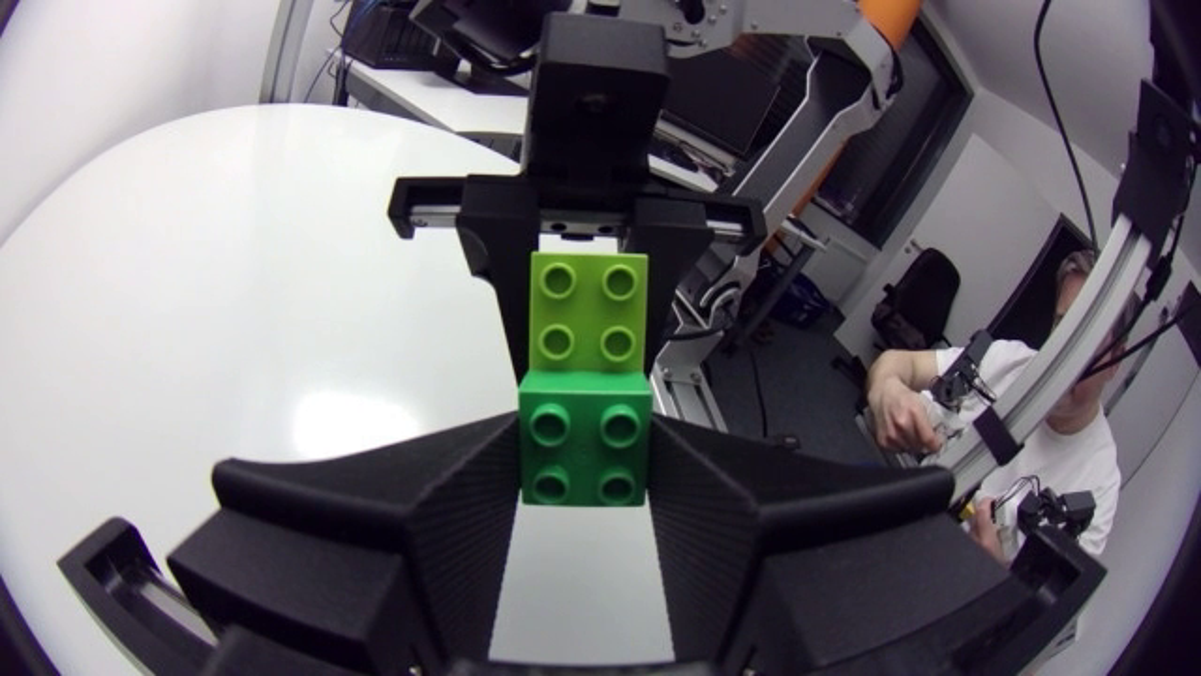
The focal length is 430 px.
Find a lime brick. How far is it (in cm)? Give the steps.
Pixel: (586, 284)
Edges: (529, 311), (644, 313)
Span in the image = √((644 − 529)² + (313 − 311)²) = 115 px
Physical span ≈ 3.0 cm
Distance from the camera = focal length × physical span ÷ span in the image = 430 × 3.0 ÷ 115 = 11.2 cm
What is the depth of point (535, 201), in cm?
15.2
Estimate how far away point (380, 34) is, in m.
0.93
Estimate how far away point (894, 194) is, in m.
2.85
